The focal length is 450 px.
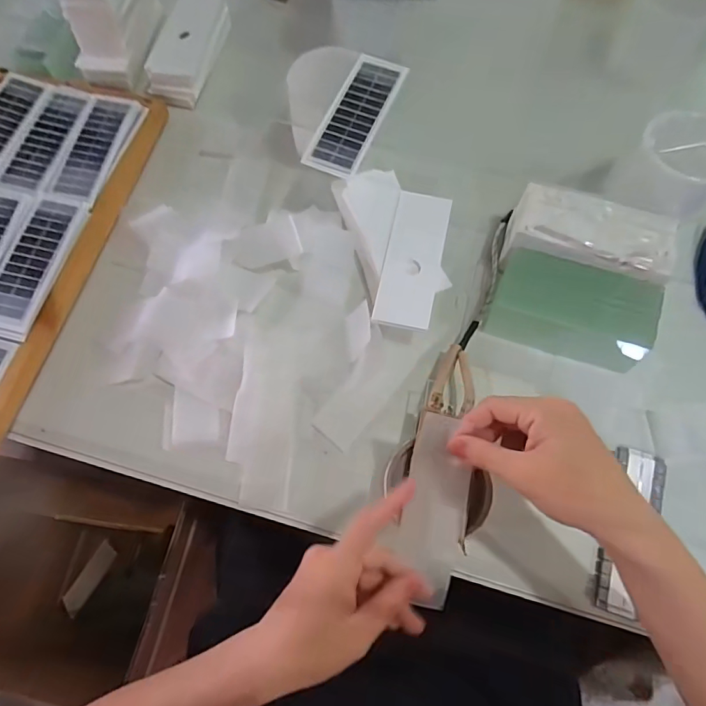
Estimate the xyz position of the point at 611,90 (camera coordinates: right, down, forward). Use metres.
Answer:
(0.322, -0.326, 0.564)

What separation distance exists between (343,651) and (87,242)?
44.4 centimetres

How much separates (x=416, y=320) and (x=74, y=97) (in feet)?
1.537

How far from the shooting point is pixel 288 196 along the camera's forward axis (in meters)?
0.499

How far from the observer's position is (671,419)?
1.377 feet

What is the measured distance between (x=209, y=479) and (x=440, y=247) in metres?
0.303

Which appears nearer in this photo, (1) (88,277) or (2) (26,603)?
(1) (88,277)

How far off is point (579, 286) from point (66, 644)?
1.002 meters

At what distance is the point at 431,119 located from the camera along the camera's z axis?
643mm

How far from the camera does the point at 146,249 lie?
463 mm

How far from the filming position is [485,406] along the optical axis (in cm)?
32.6

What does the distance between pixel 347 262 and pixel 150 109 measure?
0.976 ft

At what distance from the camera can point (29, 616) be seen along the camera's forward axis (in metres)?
0.756

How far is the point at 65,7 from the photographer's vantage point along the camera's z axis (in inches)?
18.83

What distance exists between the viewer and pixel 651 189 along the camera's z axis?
0.422m

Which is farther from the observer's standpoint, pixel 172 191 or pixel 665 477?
pixel 172 191

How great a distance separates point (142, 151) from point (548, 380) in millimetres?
507

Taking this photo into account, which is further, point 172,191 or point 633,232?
point 172,191

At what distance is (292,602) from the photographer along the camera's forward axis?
299mm

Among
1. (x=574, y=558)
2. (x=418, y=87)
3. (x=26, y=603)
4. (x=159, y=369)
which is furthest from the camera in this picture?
(x=26, y=603)

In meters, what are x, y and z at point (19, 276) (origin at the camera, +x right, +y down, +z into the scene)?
(-0.321, -0.073, 0.436)

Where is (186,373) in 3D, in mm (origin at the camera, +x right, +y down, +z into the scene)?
(-157, 19, 427)

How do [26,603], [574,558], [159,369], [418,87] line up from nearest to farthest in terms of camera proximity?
[574,558] < [159,369] < [418,87] < [26,603]
